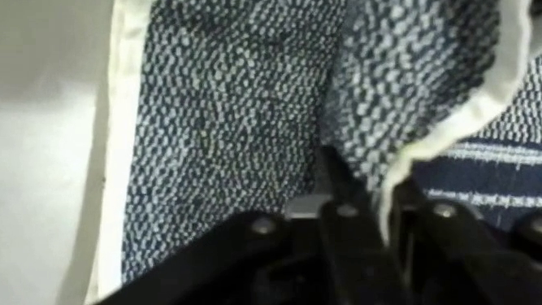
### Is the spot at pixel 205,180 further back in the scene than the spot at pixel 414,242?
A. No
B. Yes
B. Yes

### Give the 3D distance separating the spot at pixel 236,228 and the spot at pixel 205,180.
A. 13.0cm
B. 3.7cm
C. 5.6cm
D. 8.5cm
D. 8.5cm

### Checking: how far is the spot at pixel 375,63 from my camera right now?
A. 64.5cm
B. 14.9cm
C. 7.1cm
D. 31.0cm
B. 14.9cm

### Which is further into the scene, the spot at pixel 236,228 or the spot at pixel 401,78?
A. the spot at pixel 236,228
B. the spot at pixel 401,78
B. the spot at pixel 401,78

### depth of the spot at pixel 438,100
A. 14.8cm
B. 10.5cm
A. 14.8cm

